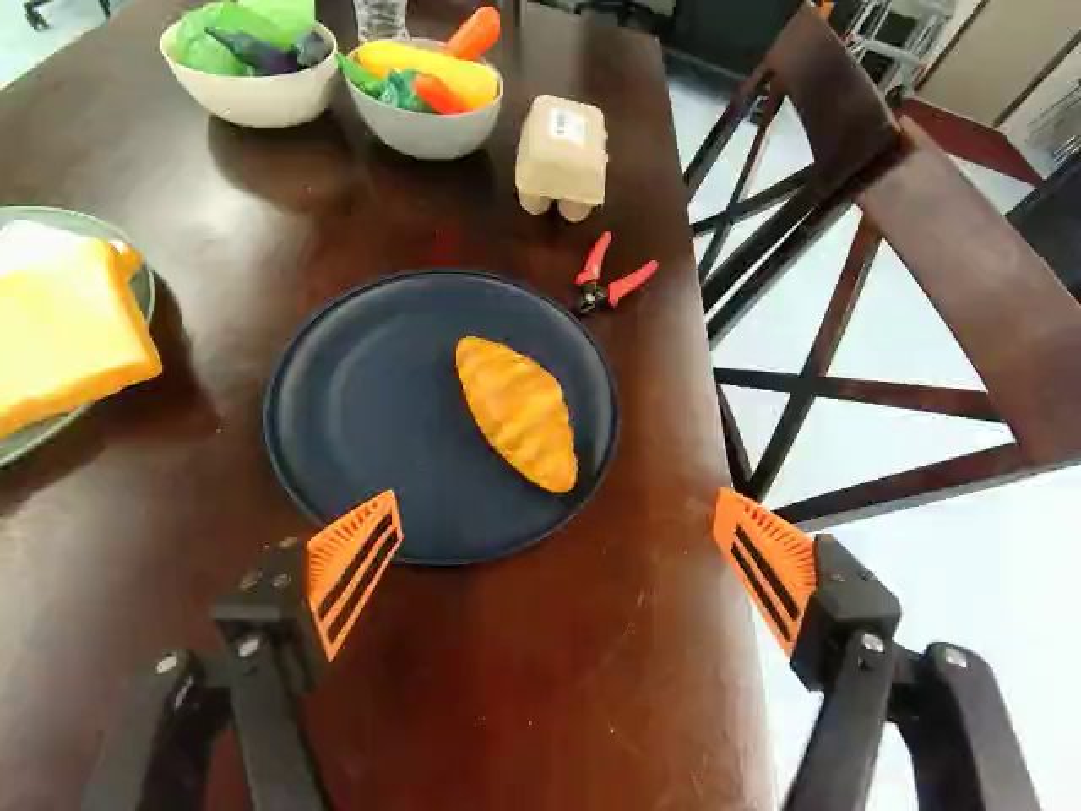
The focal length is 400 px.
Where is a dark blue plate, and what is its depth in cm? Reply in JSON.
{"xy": [365, 397], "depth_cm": 31.3}
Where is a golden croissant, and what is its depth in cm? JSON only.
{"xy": [517, 414], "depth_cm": 28.0}
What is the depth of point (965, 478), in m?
0.36
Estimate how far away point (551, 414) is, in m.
0.29
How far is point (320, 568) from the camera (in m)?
0.13
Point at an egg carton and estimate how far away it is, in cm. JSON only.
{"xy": [564, 156], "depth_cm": 40.8}
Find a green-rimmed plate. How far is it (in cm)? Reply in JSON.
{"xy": [141, 284], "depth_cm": 30.6}
